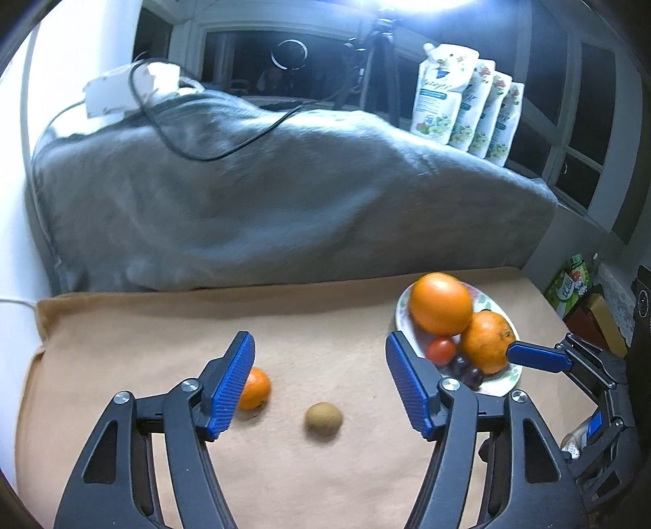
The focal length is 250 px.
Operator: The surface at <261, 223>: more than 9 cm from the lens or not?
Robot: yes
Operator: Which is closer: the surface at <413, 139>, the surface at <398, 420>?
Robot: surface at <398, 420>
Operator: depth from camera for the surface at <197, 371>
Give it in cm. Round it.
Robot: 20
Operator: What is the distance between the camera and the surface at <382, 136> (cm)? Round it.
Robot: 21
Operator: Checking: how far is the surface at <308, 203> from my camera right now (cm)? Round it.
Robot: 22
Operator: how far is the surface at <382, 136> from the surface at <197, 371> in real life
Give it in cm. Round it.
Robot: 28
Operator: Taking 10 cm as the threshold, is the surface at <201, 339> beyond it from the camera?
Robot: yes
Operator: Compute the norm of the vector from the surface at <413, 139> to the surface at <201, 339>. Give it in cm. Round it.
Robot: 30
